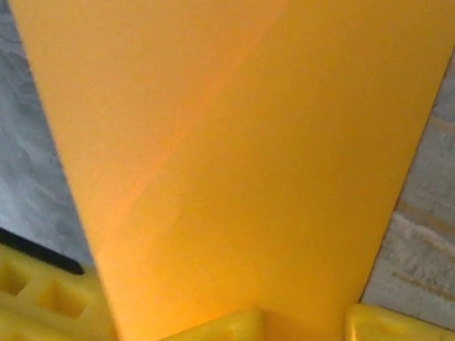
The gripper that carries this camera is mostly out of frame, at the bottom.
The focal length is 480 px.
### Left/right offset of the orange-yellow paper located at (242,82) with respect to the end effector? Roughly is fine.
left 1 cm

